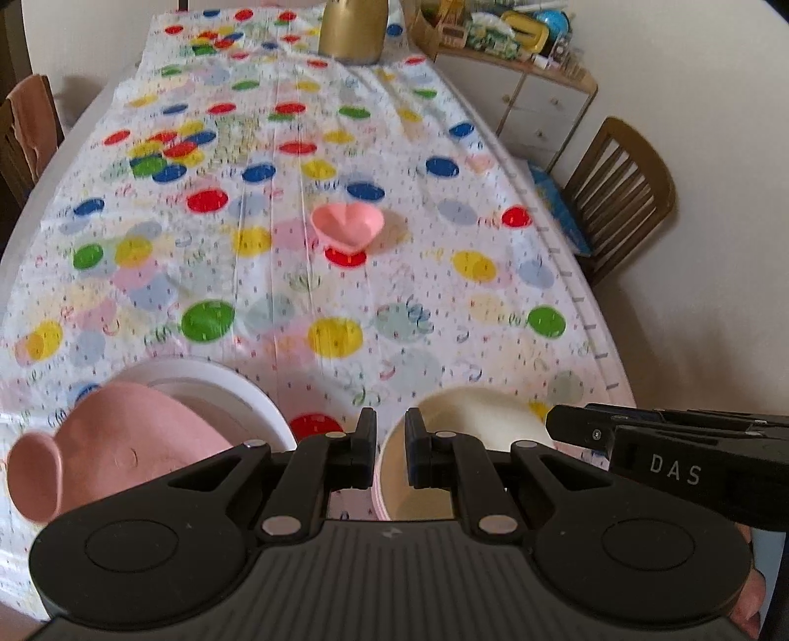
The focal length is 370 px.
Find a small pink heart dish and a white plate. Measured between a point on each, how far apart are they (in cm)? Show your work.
Small pink heart dish: at (346, 228), depth ≈ 38.8 cm
White plate: at (212, 390), depth ≈ 25.4 cm
Gap across the image ≈ 17.9 cm
Depth gap = 38.8 - 25.4 = 13.4 cm
Straight-line distance = √(gap across the image² + depth gap²) = √(17.9² + 13.4²) = 22.4 cm
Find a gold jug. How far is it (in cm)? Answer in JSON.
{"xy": [354, 25], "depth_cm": 54.9}
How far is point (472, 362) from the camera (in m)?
0.340
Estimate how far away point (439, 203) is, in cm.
44.0
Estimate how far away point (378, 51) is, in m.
0.630
